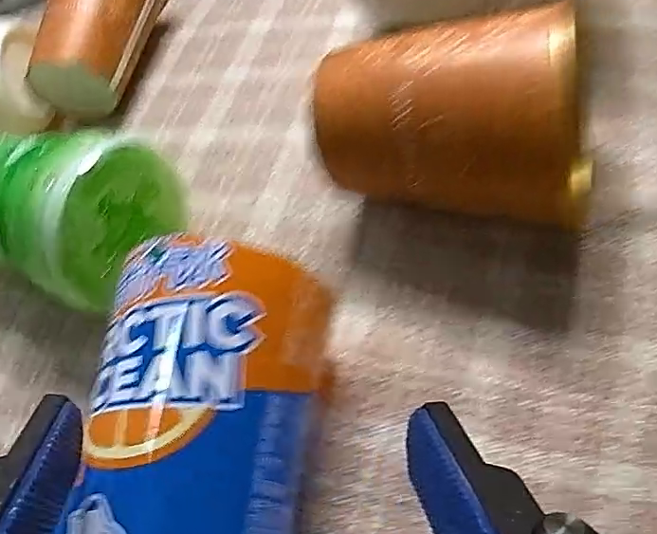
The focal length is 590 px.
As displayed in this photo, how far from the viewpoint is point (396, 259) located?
203 mm

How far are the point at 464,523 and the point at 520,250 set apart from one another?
0.396ft

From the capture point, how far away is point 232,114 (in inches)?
10.38

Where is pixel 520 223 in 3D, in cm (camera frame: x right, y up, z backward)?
(6.7, 1.5, -19.5)

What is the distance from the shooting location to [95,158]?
18.0cm

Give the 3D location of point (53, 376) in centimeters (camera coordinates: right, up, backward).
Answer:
(-11.0, -4.5, -21.5)

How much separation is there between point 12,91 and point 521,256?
0.835 ft

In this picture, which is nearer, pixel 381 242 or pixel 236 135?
pixel 381 242

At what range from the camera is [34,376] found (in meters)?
0.218

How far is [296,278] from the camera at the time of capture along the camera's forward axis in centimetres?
14.9

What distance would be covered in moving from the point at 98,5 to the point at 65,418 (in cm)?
23.9

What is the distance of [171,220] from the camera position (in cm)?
21.2

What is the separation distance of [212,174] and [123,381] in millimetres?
135

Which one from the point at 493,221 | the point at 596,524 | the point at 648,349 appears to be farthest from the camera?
the point at 493,221

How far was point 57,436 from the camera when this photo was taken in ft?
0.315

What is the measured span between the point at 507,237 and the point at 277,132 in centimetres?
11.1

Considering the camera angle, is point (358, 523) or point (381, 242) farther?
point (381, 242)

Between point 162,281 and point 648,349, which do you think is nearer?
point 162,281

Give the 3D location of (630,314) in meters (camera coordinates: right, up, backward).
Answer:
(0.098, -0.015, -0.169)

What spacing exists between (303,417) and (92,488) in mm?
55

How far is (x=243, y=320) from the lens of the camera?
0.138 metres

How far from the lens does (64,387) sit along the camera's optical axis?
21.1cm

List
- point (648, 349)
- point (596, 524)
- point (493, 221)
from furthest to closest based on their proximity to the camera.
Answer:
point (493, 221) → point (648, 349) → point (596, 524)
